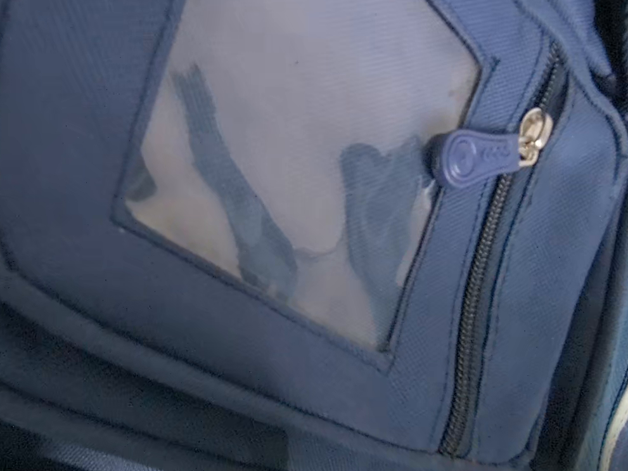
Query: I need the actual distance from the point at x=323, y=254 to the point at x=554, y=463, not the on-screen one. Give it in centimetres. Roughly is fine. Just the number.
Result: 14
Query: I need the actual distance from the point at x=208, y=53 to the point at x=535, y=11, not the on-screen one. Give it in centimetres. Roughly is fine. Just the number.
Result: 10
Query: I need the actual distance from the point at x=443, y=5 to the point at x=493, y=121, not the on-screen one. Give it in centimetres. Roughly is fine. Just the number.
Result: 4
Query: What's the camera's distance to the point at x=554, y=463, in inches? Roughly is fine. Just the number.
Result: 8
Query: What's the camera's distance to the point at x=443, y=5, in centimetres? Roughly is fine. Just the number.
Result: 13
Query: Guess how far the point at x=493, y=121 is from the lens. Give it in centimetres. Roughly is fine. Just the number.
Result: 15
